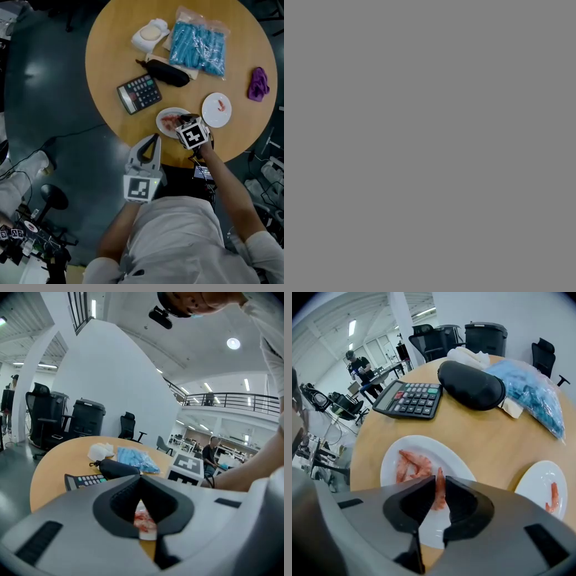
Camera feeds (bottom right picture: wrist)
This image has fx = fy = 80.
Question: Nearer to camera: the surface at [394, 409], or the surface at [413, 472]? Answer in JSON.
Answer: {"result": "surface at [413, 472]"}

Question: Is the surface at [437, 400] more than 3 inches from where the picture was taken? Answer in JSON.
Answer: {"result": true}

Question: Give me the depth of the surface at [477, 400]. Measure in inches. Answer in JSON.
Answer: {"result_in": 5}

Question: What's the distance to the surface at [493, 482] from the camera position? Measure in inches. Answer in JSON.
Answer: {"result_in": 4}

